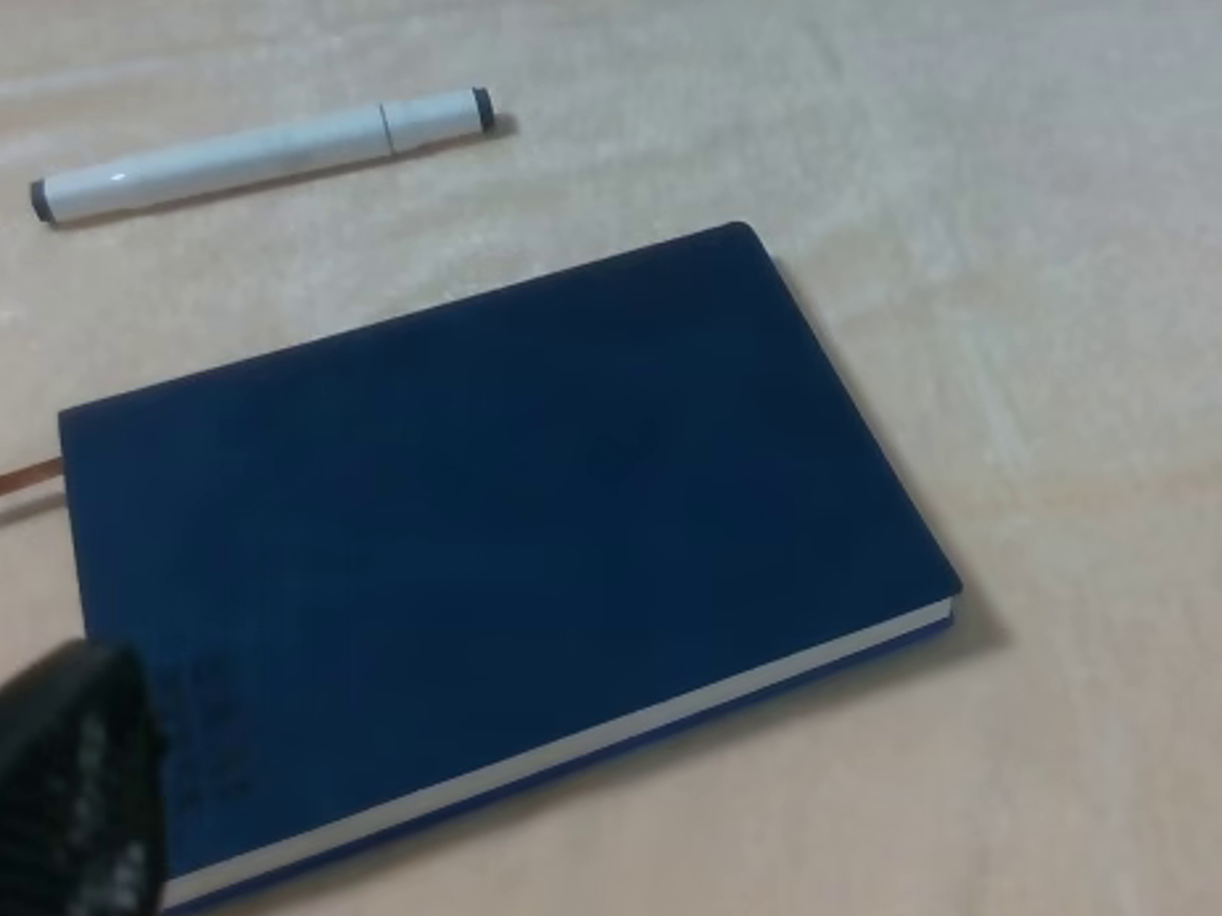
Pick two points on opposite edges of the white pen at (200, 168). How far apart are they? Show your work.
Actual size ≈ 14.8 cm
Edges: (32, 203), (492, 108)
Size in pixels = √((492 − 32)² + (203 − 108)²) = 470 px
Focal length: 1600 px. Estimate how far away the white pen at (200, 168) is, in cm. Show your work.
Distance = focal length × actual size / size in pixels = 1600 × 14.8 / 470 = 50.4 cm
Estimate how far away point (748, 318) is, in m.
0.47
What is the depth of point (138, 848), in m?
0.11
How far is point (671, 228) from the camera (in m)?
0.52
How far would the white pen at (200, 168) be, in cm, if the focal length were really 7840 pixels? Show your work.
Distance = focal length × actual size / size in pixels = 7840 × 14.8 / 470 = 246.9 cm
